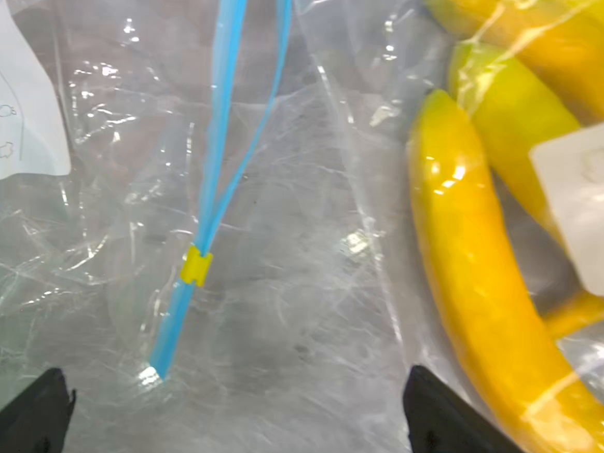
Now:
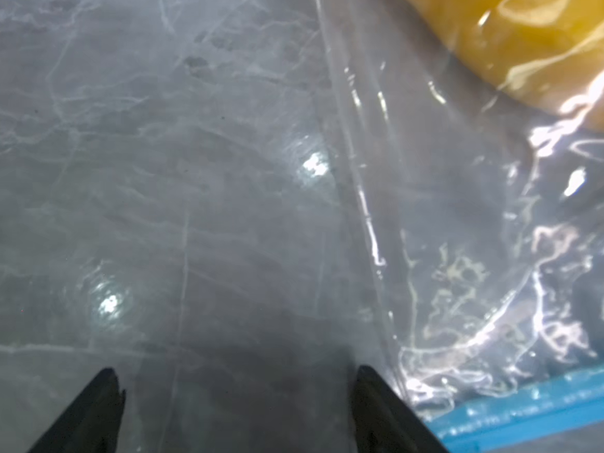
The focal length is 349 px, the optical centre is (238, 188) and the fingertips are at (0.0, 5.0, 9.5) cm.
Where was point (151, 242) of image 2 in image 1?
out of view
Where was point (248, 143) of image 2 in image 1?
[337, 412]
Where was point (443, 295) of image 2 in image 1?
out of view
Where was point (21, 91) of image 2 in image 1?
[189, 354]
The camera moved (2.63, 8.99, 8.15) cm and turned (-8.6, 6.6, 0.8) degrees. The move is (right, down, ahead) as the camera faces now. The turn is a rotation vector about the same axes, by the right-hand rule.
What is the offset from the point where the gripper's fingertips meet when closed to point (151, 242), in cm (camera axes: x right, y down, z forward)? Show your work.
Same point in image 1: out of view, so can't triangulate
Estimated depth ≈ 11.0 cm
Right of the camera = (x − centre x) × depth / focal length = (151 − 238) × 11.0 / 349 = -2.7 cm
Down from the camera = (y − centre y) × depth / focal length = (242 − 188) × 11.0 / 349 = 1.7 cm
From the fingertips = (right, down, depth) − fingertips = (-2.7, 1.7, 11.0) − (0.0, 5.0, 9.5) = (-2.7, -3.3, 1.5) cm
Is that point where the fingertips would close? no
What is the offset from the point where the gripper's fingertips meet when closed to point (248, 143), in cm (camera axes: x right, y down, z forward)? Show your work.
Same point in image 1: (337, 412)
Lens distortion: small, but non-square pixels can throw off triangulation
Estimated depth ≈ 11.0 cm
Right of the camera = (x − centre x) × depth / focal length = (248 − 238) × 11.0 / 349 = 0.3 cm
Down from the camera = (y − centre y) × depth / focal length = (143 − 188) × 11.0 / 349 = -1.4 cm
From the fingertips = (right, down, depth) − fingertips = (0.3, -1.4, 11.0) − (0.0, 5.0, 9.5) = (0.3, -6.4, 1.5) cm
Is that point where the fingertips would close? no
